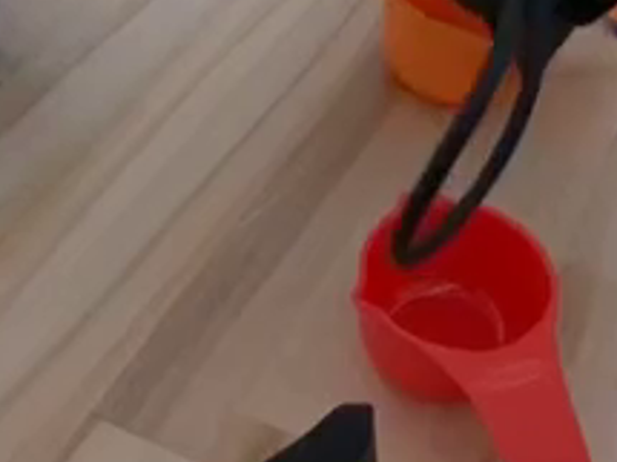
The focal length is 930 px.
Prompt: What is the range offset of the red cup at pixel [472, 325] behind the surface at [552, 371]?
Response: ~66 mm

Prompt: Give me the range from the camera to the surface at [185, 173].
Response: ~447 mm

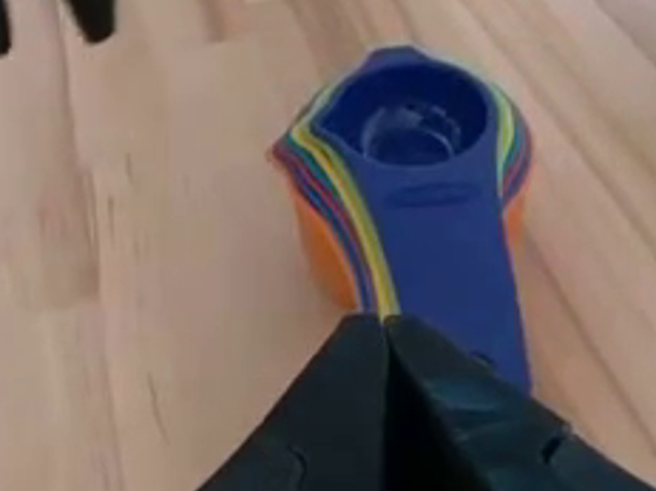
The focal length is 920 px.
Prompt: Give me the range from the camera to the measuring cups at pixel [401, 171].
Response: ~279 mm

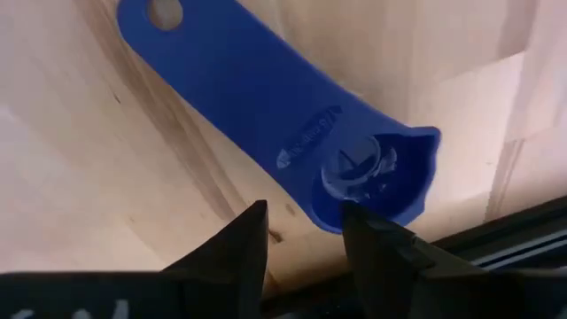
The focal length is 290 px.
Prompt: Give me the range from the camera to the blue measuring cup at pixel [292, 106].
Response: ~93 mm

